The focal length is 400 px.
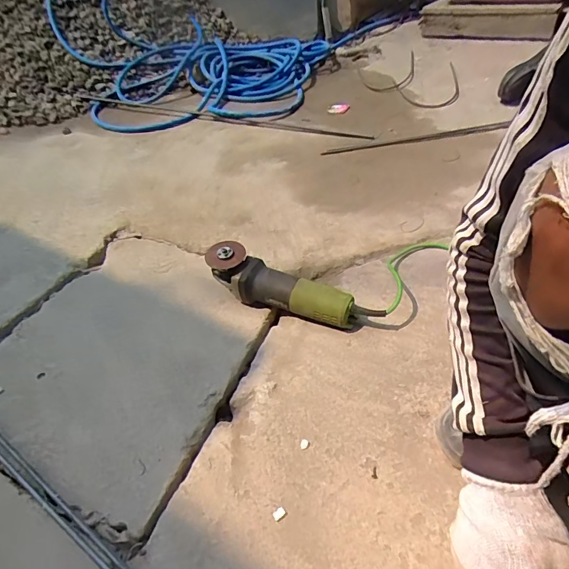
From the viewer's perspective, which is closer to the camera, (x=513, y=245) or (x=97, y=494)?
(x=513, y=245)

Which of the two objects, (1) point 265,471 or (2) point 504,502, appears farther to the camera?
(1) point 265,471

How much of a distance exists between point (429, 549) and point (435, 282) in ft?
1.541

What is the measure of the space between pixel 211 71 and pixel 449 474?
191.7 cm

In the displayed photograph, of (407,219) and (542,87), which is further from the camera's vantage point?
(407,219)

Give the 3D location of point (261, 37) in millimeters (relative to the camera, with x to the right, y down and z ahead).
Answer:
(-126, -1360, 2215)

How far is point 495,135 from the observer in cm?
119.0

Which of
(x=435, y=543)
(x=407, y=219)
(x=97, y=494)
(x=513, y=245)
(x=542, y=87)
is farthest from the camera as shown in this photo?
(x=407, y=219)

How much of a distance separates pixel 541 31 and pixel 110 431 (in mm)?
1915

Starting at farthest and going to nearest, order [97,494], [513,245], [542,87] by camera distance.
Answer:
[97,494], [542,87], [513,245]

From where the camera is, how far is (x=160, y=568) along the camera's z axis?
0.482 m

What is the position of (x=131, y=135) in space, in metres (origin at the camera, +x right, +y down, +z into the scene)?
(-0.586, -0.567, 1.543)

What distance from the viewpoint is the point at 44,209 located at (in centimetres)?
113.8

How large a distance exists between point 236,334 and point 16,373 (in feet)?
1.341

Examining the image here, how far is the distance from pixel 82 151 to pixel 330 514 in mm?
1406

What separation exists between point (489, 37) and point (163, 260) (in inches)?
61.42

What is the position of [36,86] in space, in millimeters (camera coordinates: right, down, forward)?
(-1055, -841, 1728)

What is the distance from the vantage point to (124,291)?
2.861 ft

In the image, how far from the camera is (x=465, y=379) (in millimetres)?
392

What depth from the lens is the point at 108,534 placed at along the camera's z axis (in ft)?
1.703

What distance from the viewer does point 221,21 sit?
7.627ft

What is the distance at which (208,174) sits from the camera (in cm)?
124.5

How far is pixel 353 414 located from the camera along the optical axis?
23.23 inches
